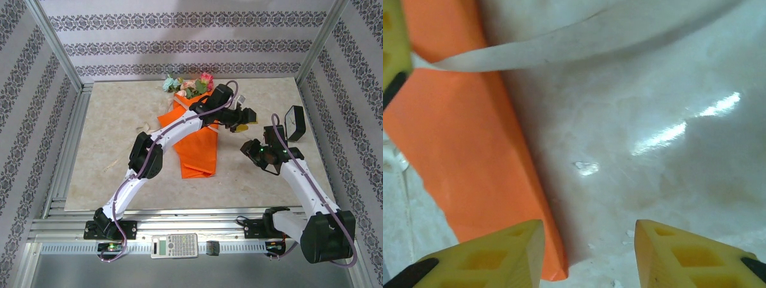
Depth aside, aligning with the ribbon at (576, 37) needs a move of 1.0 centimeters left and 5.5 centimeters up.
Moving straight along its axis, the tool tip reaches the level of the ribbon at (576, 37) after 15.4 centimeters.
